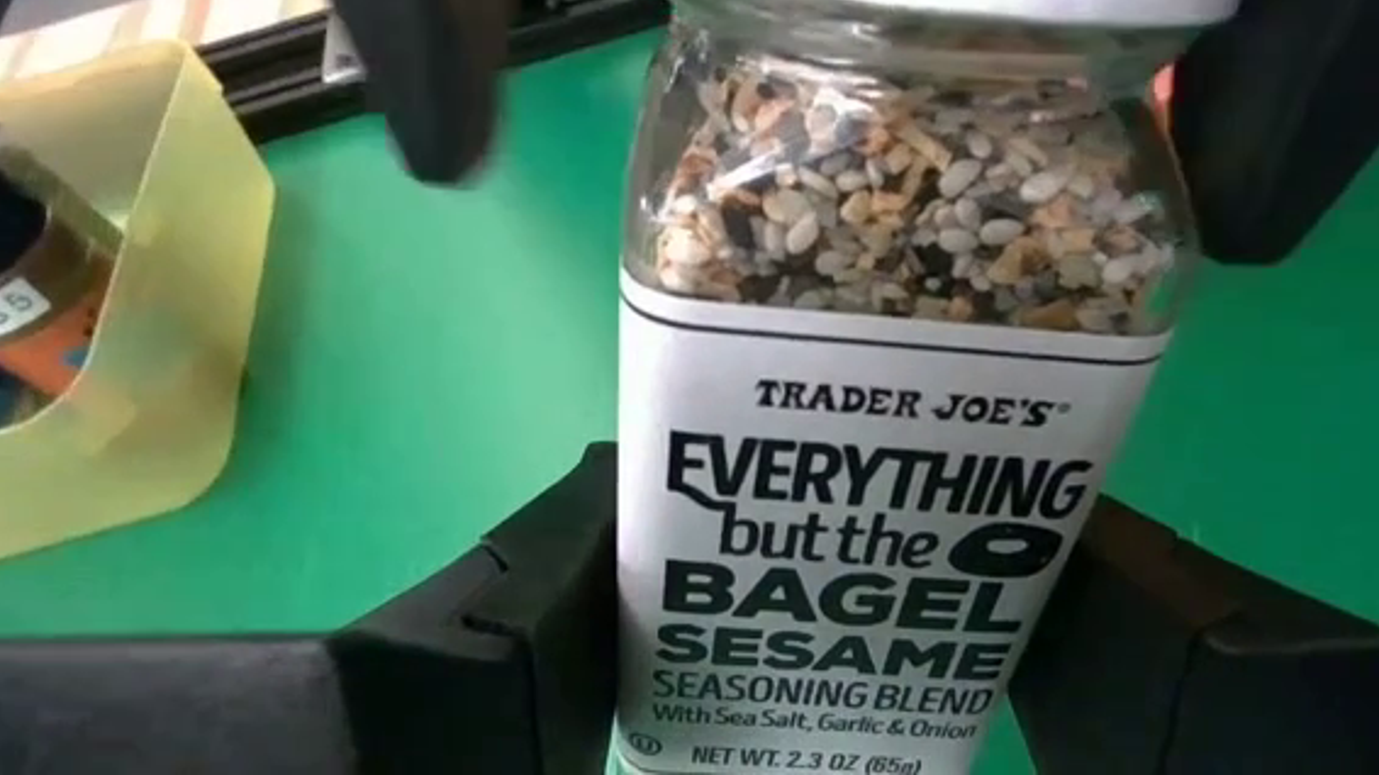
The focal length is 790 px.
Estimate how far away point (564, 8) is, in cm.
36.8
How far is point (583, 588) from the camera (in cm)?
6.9
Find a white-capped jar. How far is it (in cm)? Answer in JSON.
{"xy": [888, 388], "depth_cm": 6.1}
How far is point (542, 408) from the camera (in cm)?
26.3
